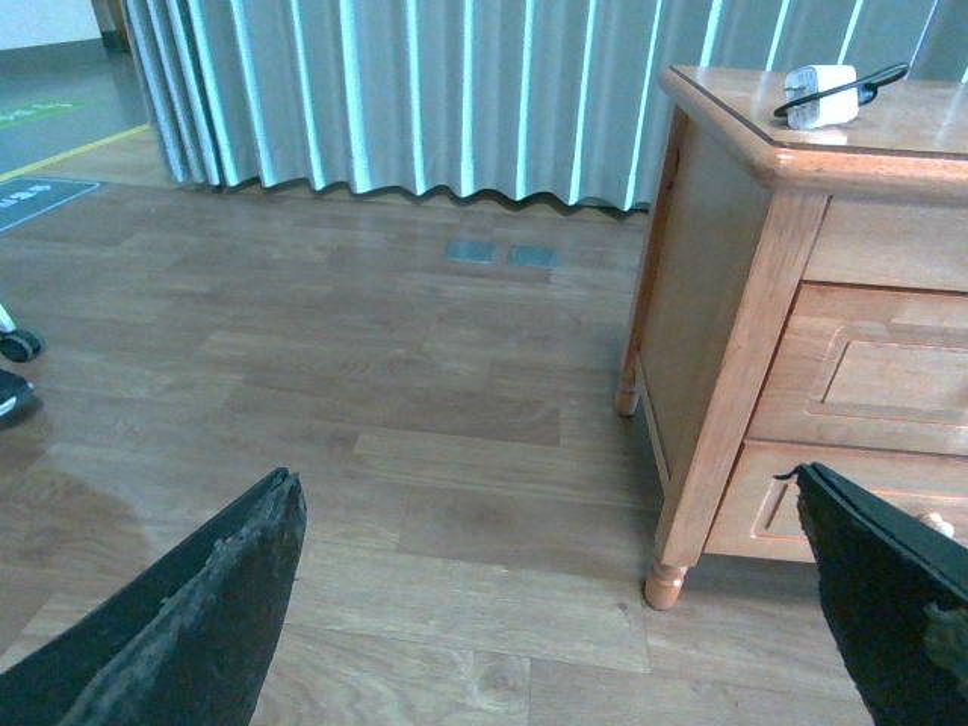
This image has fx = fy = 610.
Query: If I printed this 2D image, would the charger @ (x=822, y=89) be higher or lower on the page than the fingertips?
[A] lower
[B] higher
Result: B
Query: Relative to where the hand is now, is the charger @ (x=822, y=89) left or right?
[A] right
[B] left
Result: A
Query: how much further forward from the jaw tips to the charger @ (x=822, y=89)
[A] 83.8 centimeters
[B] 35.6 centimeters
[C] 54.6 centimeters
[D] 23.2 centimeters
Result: B
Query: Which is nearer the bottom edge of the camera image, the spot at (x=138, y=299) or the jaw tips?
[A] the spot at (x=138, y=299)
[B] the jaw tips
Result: B
